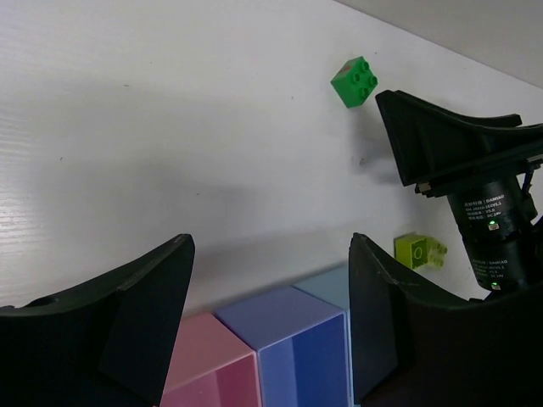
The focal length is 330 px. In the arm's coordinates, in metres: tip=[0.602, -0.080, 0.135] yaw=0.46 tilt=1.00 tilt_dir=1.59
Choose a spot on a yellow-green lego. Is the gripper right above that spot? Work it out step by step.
Yellow-green lego: pixel (416, 250)
Going straight down, the gripper lands at: (179, 226)
Offset right in the picture ≈ 0.260 m
Offset up in the picture ≈ -0.035 m
Picture right, in the arm's axes = (cos(yaw), sin(yaw)) = (cos(0.46), sin(0.46)) = (0.896, 0.444)
Picture up, in the arm's axes = (-sin(yaw), cos(yaw)) = (-0.444, 0.896)
Move = offset right · picture right + offset up · picture up = 0.260 · (0.896, 0.444) + (-0.035) · (-0.444, 0.896) = (0.248, 0.084) m
Goal = tip + move = (0.602, -0.080) + (0.248, 0.084) = (0.850, 0.004) m
Distance to move = √(0.248² + 0.084²) = 0.262 m
Lined up (within 0.02 m)? 0.262 ≥ 0.02, so no
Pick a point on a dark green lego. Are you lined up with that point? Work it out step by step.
Dark green lego: pixel (355, 80)
Going straight down, the gripper lands at: (179, 226)
Offset right in the picture ≈ 0.148 m
Offset up in the picture ≈ 0.126 m
Picture right, in the arm's axes = (cos(yaw), sin(yaw)) = (cos(0.46), sin(0.46)) = (0.896, 0.444)
Picture up, in the arm's axes = (-sin(yaw), cos(yaw)) = (-0.444, 0.896)
Move = offset right · picture right + offset up · picture up = 0.148 · (0.896, 0.444) + 0.126 · (-0.444, 0.896) = (0.077, 0.179) m
Goal = tip + move = (0.602, -0.080) + (0.077, 0.179) = (0.679, 0.099) m
Distance to move = √(0.077² + 0.179²) = 0.195 m
Lined up (within 0.02 m)? 0.195 ≥ 0.02, so no
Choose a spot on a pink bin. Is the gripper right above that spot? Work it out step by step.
Pink bin: pixel (212, 373)
Going straight down, the gripper lands at: (179, 226)
Offset right in the picture ≈ 0.003 m
Offset up in the picture ≈ -0.085 m
Picture right, in the arm's axes = (cos(yaw), sin(yaw)) = (cos(0.46), sin(0.46)) = (0.896, 0.444)
Picture up, in the arm's axes = (-sin(yaw), cos(yaw)) = (-0.444, 0.896)
Move = offset right · picture right + offset up · picture up = 0.003 · (0.896, 0.444) + (-0.085) · (-0.444, 0.896) = (0.040, -0.075) m
Goal = tip + move = (0.602, -0.080) + (0.040, -0.075) = (0.642, -0.155) m
Distance to move = √(0.040² + (-0.075)²) = 0.085 m
Lined up (within 0.02 m)? 0.085 ≥ 0.02, so no
